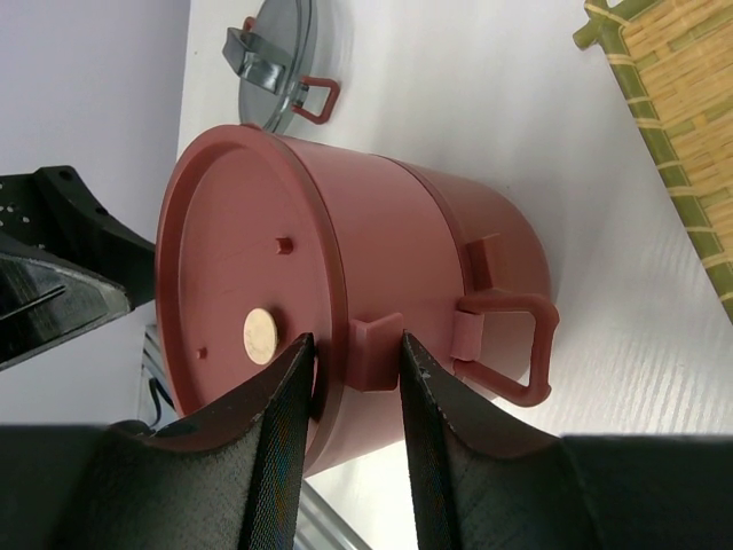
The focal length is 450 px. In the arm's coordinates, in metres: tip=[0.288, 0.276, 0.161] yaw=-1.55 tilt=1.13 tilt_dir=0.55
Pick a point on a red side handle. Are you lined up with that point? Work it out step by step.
Red side handle: pixel (493, 300)
Where the gripper would land if lowered vertically: (551, 319)
Gap right in the picture: about 0.024 m (measured in the arm's xy plane; from this camera angle, the point appears left of the landing spot)
Gap up in the picture: about 0.013 m
Picture right, in the arm's axes = (cos(yaw), sin(yaw)) = (cos(-1.55), sin(-1.55)) = (0.021, -1.000)
Picture up, in the arm's axes = (-sin(yaw), cos(yaw)) = (1.000, 0.021)
Move = gap right * picture right + gap up * picture up = 0.024 * (0.021, -1.000) + 0.013 * (1.000, 0.021) = (0.014, -0.024) m
Target = tip + move = (0.288, 0.276) + (0.014, -0.024) = (0.302, 0.252) m
Length of the move = sqrt(0.014^2 + (-0.024)^2) = 0.028 m
Lined up (within 0.02 m)? 0.028 >= 0.02, so no
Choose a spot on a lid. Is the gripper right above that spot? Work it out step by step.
Lid: pixel (268, 52)
Where the gripper would land if lowered vertically: (551, 319)
Gap right in the picture: about -0.244 m
Gap up in the picture: about 0.233 m
Picture right, in the arm's axes = (cos(yaw), sin(yaw)) = (cos(-1.55), sin(-1.55)) = (0.021, -1.000)
Picture up, in the arm's axes = (-sin(yaw), cos(yaw)) = (1.000, 0.021)
Move = gap right * picture right + gap up * picture up = -0.244 * (0.021, -1.000) + 0.233 * (1.000, 0.021) = (0.228, 0.249) m
Target = tip + move = (0.288, 0.276) + (0.228, 0.249) = (0.516, 0.525) m
Length of the move = sqrt(0.228^2 + 0.249^2) = 0.338 m
Lined up (within 0.02 m)? 0.338 >= 0.02, so no
